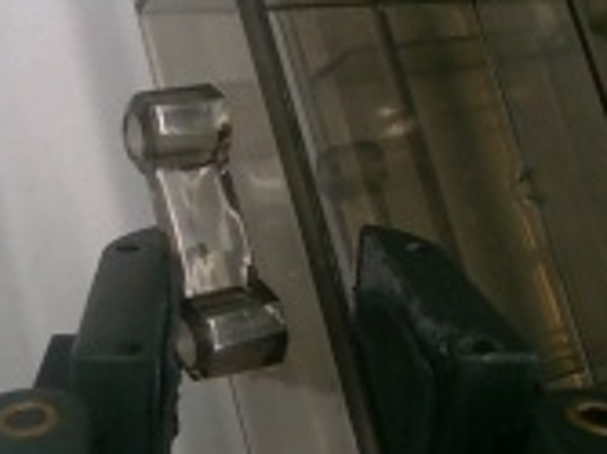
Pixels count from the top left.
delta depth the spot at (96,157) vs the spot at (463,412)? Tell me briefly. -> 8.1 cm.
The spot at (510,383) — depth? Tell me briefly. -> I'd say 7.0 cm.
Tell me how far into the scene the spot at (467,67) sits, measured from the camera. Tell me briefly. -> 14.1 cm from the camera.
